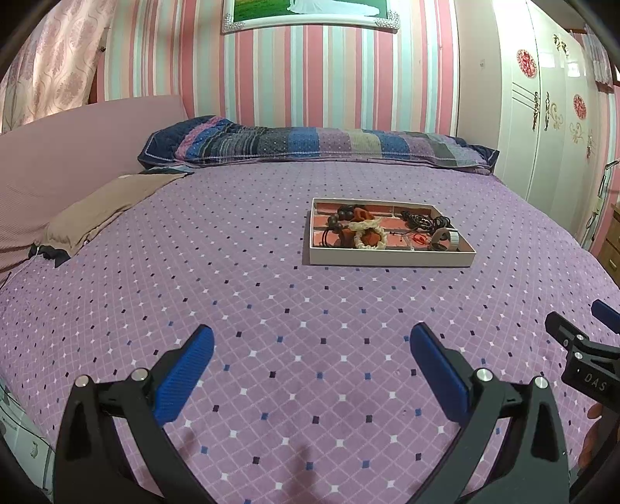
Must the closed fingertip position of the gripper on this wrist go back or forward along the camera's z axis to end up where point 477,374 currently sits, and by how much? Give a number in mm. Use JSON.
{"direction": "back", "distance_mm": 70}

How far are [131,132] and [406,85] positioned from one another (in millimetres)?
1947

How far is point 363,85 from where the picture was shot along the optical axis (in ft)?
4.69

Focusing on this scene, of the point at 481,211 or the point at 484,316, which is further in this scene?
the point at 481,211

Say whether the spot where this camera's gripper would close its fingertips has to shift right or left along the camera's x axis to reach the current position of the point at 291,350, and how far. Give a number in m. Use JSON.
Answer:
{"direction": "left", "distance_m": 0.022}

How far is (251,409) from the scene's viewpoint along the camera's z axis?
0.20m

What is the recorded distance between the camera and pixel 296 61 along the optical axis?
1347 millimetres

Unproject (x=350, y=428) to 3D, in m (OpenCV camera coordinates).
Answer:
(0.039, 0.169, 0.185)

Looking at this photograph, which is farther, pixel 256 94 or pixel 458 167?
pixel 256 94

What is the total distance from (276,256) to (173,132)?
54.41 inches

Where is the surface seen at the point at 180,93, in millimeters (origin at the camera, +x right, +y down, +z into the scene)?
(-1102, -1366, 1457)

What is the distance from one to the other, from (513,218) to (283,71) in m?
1.74

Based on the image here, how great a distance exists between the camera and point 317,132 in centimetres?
120.7

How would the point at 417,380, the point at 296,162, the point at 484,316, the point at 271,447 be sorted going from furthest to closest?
the point at 296,162 > the point at 484,316 > the point at 417,380 > the point at 271,447

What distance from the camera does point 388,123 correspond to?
1.58 m

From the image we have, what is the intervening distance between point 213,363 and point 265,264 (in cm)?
20.5

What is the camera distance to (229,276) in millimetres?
381

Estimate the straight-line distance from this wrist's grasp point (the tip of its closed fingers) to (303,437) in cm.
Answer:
15.0

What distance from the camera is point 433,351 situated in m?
0.08

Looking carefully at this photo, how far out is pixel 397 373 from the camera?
0.23 metres

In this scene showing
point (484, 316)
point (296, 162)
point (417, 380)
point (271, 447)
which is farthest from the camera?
point (296, 162)

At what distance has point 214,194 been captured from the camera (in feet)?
2.44

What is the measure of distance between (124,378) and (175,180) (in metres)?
0.98

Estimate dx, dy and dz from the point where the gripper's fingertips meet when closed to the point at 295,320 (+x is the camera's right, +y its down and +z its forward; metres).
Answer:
(-0.019, 0.051, 0.175)

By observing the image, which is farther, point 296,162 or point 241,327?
point 296,162

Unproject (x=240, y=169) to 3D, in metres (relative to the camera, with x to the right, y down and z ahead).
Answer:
(-0.325, -0.397, 1.037)
